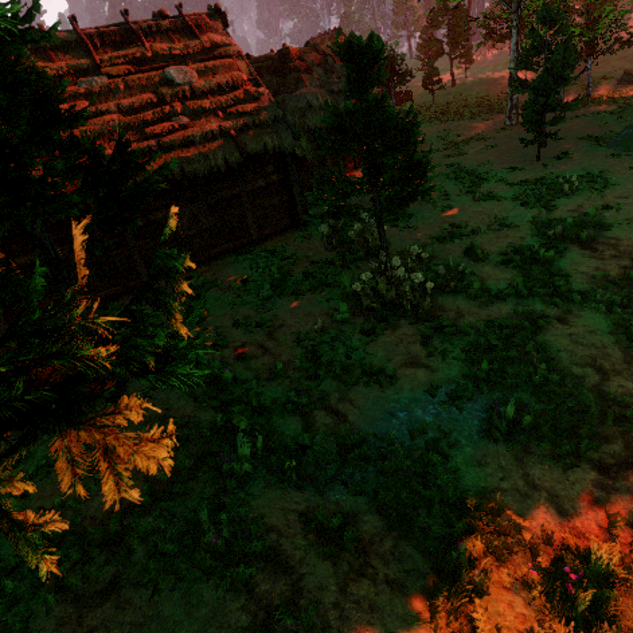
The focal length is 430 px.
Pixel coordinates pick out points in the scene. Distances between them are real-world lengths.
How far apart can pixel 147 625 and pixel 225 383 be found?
4.33m

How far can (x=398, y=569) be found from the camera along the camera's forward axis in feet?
17.1

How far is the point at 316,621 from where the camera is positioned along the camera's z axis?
451 cm

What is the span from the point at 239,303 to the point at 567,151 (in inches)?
660

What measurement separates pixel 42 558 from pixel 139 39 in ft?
54.4

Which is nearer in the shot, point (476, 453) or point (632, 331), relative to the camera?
point (476, 453)

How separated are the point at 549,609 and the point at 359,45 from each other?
32.9ft

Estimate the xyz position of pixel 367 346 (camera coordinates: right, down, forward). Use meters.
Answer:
(1.10, 0.60, 9.45)

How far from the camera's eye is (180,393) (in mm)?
8280

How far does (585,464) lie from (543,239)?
26.4ft

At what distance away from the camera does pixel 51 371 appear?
125 inches

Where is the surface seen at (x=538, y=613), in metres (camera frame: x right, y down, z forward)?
(2.27, 3.01, 4.78)

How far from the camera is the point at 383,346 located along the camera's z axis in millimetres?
9338

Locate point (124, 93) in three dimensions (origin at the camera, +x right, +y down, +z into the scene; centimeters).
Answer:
(-615, -715, 1302)

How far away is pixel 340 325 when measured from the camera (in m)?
10.3

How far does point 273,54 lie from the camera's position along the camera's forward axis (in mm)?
19542

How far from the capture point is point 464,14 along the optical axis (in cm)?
3469

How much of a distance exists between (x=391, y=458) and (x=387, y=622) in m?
2.45

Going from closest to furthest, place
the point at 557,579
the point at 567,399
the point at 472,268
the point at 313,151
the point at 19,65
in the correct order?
1. the point at 557,579
2. the point at 19,65
3. the point at 567,399
4. the point at 472,268
5. the point at 313,151

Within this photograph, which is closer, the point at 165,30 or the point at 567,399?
the point at 567,399

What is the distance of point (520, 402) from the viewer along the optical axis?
728 centimetres

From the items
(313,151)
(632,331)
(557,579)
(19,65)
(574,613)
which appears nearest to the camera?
(574,613)

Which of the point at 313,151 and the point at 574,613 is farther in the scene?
the point at 313,151
